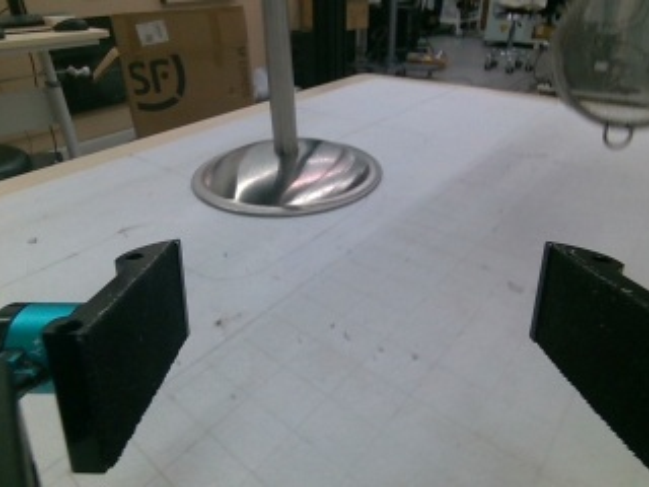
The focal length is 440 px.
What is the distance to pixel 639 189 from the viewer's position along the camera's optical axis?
0.32 m

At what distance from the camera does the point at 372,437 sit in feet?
0.51

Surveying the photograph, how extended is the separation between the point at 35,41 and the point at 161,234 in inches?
57.14

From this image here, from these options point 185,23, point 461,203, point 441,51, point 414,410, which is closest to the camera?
point 414,410

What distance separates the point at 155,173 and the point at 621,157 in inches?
15.39

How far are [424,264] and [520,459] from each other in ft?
0.38

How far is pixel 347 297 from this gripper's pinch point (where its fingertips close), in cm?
11.0

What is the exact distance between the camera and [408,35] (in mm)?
3643

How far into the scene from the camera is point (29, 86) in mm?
1824

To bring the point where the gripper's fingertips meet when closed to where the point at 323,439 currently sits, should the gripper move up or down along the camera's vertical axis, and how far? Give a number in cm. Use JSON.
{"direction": "down", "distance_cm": 6.2}

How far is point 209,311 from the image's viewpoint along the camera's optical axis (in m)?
0.21

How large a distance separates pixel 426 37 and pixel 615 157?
14.237ft

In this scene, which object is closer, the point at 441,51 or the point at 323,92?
the point at 323,92

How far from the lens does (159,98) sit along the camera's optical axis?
1778mm

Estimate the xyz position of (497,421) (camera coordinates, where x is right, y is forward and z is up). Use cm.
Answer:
(6.3, 16.0, -6.5)

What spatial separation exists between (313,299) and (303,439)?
78mm

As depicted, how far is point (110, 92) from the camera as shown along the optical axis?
2.14 meters

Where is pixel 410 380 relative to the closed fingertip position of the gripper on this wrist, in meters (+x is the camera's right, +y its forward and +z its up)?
(0.027, 0.063, -0.047)

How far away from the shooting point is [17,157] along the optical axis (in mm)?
1010

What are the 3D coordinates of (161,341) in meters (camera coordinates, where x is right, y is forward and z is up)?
(-0.032, 0.086, -0.019)

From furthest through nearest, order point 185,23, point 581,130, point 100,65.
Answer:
point 100,65
point 185,23
point 581,130

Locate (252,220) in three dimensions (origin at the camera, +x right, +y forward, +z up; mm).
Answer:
(-48, 292, 15)

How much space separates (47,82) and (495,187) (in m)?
1.91

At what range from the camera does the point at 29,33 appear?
141.3cm

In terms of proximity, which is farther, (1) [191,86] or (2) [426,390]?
(1) [191,86]

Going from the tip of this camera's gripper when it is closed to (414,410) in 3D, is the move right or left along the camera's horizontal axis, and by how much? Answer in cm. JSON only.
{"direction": "right", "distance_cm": 2.6}
